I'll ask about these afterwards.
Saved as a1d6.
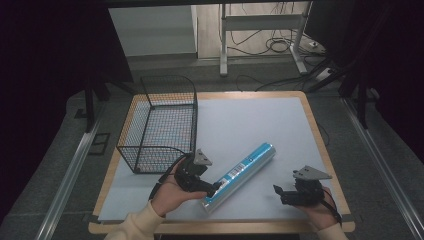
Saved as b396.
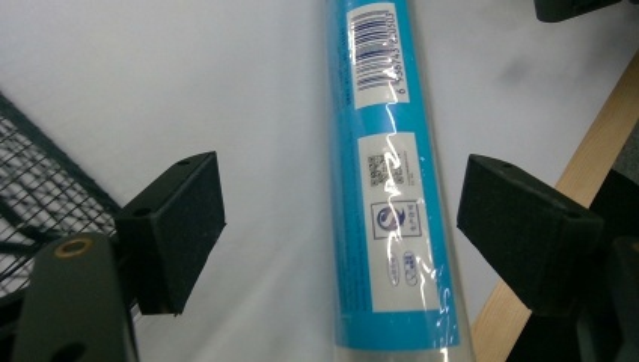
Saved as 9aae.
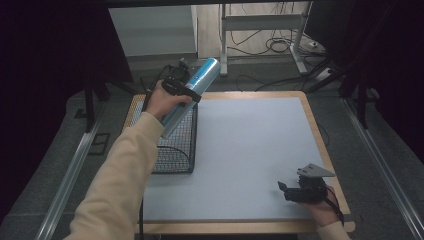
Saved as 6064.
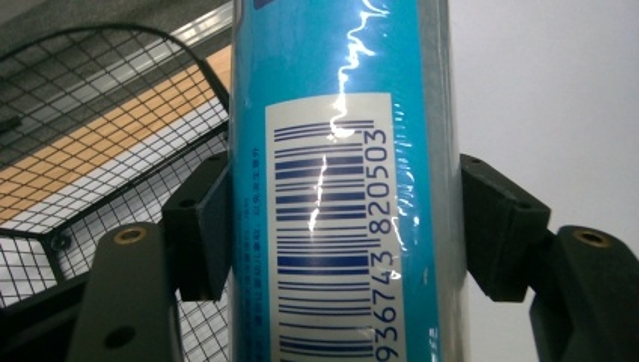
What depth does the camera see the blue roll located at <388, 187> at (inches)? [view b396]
~5.6 inches
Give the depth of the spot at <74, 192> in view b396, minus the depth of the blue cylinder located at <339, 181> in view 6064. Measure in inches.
4.8 inches
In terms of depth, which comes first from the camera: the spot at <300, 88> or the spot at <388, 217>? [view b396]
the spot at <388, 217>
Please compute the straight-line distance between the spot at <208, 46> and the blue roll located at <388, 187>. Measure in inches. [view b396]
~6.6 inches
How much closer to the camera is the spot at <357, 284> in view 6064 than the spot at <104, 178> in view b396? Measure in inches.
5.0 inches
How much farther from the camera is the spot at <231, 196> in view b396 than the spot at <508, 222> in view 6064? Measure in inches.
4.8 inches
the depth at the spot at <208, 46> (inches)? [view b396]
~8.9 inches
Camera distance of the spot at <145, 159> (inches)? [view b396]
~7.8 inches
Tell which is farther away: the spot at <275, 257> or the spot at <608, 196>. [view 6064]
the spot at <608, 196>
